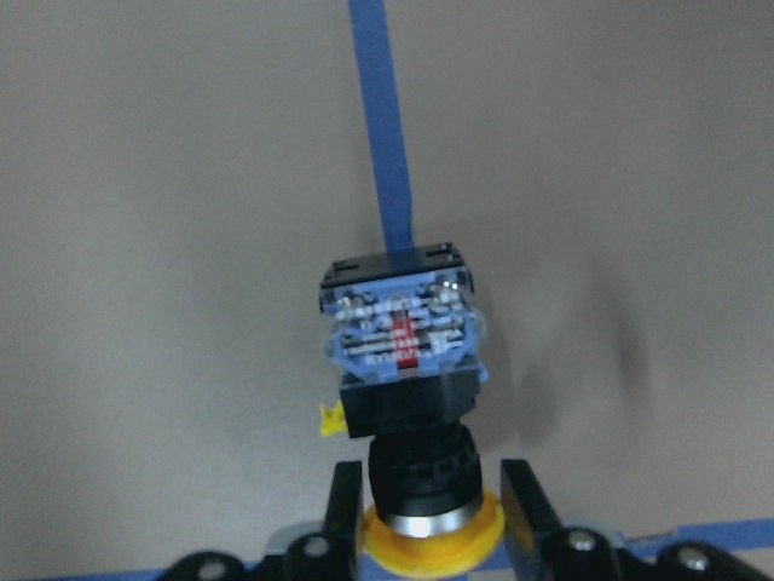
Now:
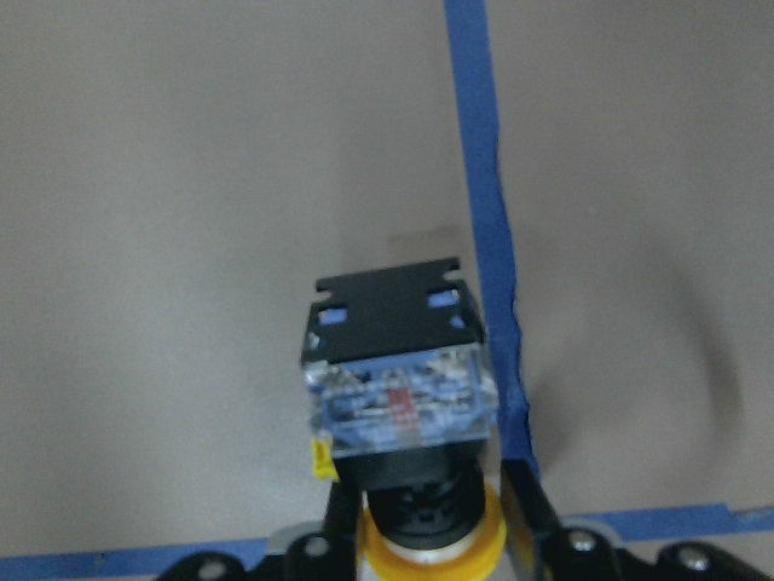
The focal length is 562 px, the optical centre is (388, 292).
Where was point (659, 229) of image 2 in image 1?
[552, 290]
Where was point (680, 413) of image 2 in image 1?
[576, 450]
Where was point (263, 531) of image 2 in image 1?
hidden
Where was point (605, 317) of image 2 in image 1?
[508, 366]
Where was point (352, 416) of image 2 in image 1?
moved
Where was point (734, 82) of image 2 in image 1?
[611, 167]
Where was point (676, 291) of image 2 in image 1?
[569, 343]
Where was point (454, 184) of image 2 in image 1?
[375, 249]
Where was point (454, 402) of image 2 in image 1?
moved
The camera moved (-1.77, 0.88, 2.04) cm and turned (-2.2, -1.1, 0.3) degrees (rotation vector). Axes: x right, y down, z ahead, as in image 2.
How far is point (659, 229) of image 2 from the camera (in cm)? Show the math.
Match in image 1: (552, 290)
Lens distortion: small
Corrected for the turn = (552, 290) rotated by (2.2, 1.1, -0.3) degrees = (564, 267)
Disparity in x = 564 - 659 = -95 px
Pixels from centre = 564 - 388 = 176 px
Depth = (focal length * move right - pixels from centre * move ahead) / disparity = (562 * (-1.77) - 176 * 2.04) / (-95) = (-994.74 - 359.04) / (-95) = -1353.78 / (-95) = 14.3 cm
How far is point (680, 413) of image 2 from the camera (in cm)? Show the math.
Match in image 1: (576, 450)
Lens distortion: small
Corrected for the turn = (576, 450) rotated by (2.2, 1.1, -0.3) degrees = (587, 427)
Disparity in x = 587 - 680 = -93 px
Pixels from centre = 587 - 388 = 199 px
Depth = (focal length * move right - pixels from centre * move ahead) / disparity = (562 * (-1.77) - 199 * 2.04) / (-93) = (-994.74 - 405.96) / (-93) = -1400.7 / (-93) = 15.1 cm
